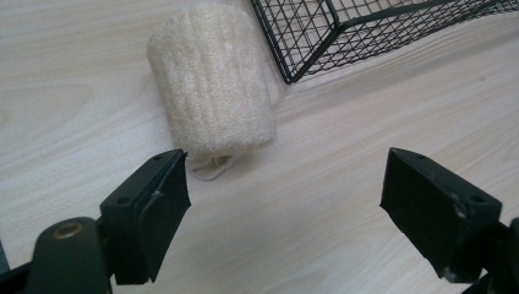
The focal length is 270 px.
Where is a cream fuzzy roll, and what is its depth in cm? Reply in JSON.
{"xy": [202, 45], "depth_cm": 13.4}
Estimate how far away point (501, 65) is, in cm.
27.7
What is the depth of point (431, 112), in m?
0.24
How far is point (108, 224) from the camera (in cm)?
6.5
